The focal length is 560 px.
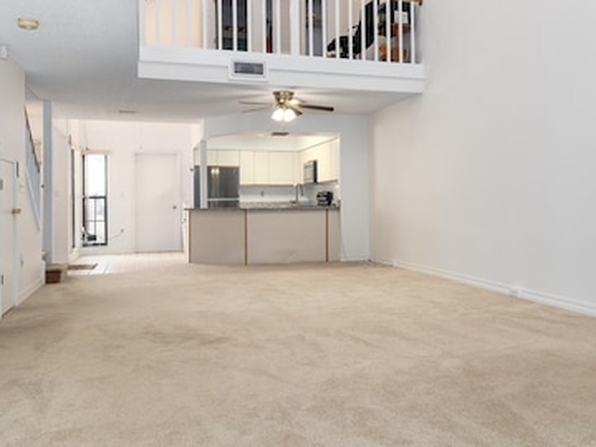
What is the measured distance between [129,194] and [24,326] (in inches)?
291

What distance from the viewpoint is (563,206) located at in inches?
169

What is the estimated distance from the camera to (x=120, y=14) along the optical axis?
13.1 ft

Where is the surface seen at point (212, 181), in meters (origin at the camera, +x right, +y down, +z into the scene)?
(-1.48, -0.75, 10.00)

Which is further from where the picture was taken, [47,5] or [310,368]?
[47,5]

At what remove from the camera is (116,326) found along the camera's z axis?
4193 mm

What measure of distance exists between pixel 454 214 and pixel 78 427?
14.8 ft

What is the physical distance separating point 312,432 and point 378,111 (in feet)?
20.7

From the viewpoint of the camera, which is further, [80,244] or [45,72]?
[80,244]

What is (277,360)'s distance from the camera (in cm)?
318

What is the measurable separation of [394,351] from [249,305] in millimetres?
1941

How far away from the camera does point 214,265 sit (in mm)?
8346

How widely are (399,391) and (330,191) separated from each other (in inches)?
289

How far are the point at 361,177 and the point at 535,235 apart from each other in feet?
13.0

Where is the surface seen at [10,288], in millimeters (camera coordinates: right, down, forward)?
(-2446, 552, 5044)

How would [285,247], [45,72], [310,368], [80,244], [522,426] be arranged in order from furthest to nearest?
1. [80,244]
2. [285,247]
3. [45,72]
4. [310,368]
5. [522,426]

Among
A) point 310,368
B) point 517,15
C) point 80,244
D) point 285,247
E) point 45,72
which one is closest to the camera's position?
point 310,368

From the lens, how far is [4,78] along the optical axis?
4.78 metres

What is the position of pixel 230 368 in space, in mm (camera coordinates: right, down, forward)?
(-349, 767, 3050)

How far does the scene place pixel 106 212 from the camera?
11398 mm

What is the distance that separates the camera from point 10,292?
504 centimetres

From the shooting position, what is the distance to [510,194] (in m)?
4.94

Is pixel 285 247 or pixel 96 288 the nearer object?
pixel 96 288
